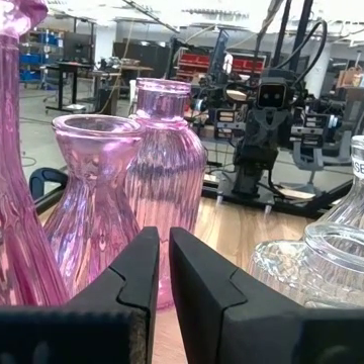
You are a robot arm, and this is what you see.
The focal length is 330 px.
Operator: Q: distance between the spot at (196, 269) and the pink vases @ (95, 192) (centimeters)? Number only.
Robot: 7.0
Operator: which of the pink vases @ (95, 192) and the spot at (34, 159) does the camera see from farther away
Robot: spot at (34, 159)
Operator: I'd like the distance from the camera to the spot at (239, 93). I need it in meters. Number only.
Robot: 2.344
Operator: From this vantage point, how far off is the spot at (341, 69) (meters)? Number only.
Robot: 5.016
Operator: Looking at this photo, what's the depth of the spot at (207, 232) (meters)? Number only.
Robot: 0.627
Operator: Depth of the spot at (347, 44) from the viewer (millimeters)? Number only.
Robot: 5105
